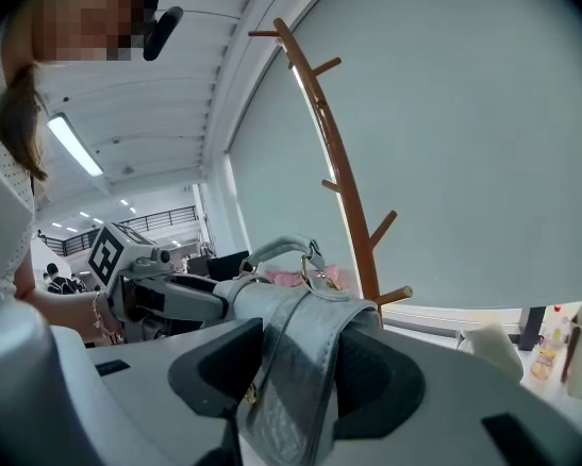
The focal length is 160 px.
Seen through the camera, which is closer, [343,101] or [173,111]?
[343,101]

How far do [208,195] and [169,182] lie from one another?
33.32 inches

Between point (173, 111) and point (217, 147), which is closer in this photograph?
point (173, 111)

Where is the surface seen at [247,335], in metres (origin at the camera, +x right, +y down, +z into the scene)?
(-0.023, 0.054, 0.075)

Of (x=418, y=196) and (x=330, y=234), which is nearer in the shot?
(x=418, y=196)

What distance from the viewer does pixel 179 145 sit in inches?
85.67

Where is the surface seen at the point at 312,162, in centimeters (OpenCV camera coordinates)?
(13.0, -44.1, 95.7)

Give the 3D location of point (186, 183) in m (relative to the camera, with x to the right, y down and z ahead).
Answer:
(-2.179, -1.048, 2.998)

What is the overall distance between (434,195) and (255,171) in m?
1.577

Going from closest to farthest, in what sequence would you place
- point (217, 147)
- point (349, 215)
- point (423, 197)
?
point (349, 215) → point (423, 197) → point (217, 147)

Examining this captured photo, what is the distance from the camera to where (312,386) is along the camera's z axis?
70 mm

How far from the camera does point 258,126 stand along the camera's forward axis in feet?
4.670

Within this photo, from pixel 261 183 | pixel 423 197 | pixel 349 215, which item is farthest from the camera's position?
pixel 261 183

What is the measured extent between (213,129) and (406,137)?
2396mm

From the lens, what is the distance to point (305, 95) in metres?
0.851

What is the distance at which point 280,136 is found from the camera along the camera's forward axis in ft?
3.821

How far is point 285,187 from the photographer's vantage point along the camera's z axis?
1.259m

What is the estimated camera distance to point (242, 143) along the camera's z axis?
182.3 cm

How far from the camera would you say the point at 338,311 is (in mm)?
85

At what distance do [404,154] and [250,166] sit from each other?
5.211ft

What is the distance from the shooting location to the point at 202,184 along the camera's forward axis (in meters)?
3.431

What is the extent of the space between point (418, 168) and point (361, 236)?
1.616ft

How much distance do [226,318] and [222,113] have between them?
2316 mm
